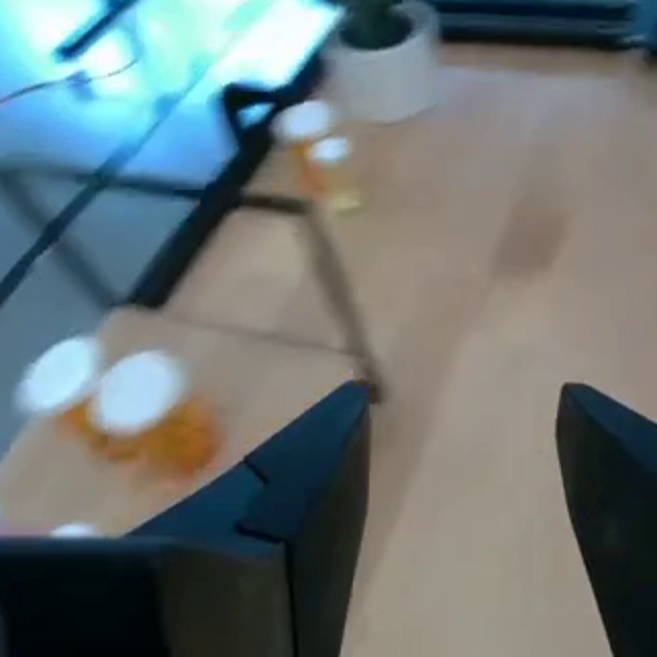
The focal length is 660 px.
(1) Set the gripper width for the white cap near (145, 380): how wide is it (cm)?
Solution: My estimate is 4.8 cm.
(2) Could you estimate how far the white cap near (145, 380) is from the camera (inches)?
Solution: Close to 13.5 in.
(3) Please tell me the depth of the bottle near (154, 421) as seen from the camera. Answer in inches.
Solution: 13.0 in or so.
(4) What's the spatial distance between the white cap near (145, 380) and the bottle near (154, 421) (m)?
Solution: The distance is about 0.024 m.
